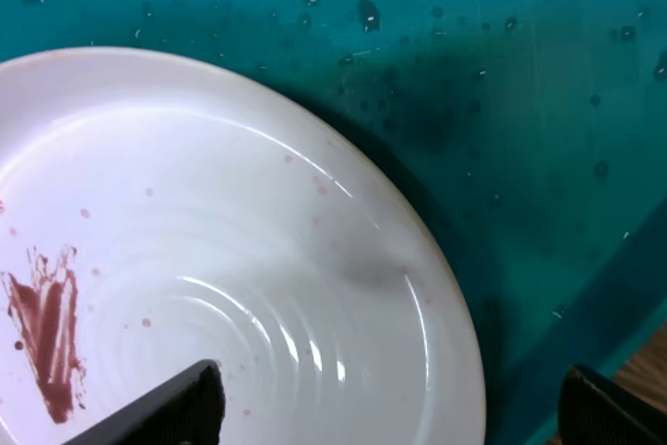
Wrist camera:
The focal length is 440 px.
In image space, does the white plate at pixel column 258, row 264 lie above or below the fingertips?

above

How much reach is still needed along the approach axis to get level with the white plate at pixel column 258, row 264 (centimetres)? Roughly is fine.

4cm

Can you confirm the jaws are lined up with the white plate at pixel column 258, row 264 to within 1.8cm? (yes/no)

no

